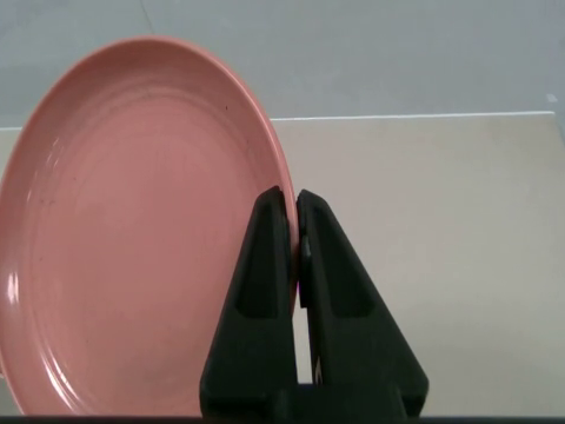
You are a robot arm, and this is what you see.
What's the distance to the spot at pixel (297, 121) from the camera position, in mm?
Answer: 651
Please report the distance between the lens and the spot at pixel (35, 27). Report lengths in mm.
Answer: 738
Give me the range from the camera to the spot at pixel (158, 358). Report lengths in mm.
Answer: 148
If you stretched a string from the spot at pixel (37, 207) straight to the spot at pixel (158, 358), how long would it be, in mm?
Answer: 98
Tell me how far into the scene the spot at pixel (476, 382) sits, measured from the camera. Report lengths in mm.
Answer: 309
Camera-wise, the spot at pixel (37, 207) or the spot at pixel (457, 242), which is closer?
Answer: spot at pixel (37, 207)
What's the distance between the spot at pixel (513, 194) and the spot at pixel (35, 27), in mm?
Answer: 883
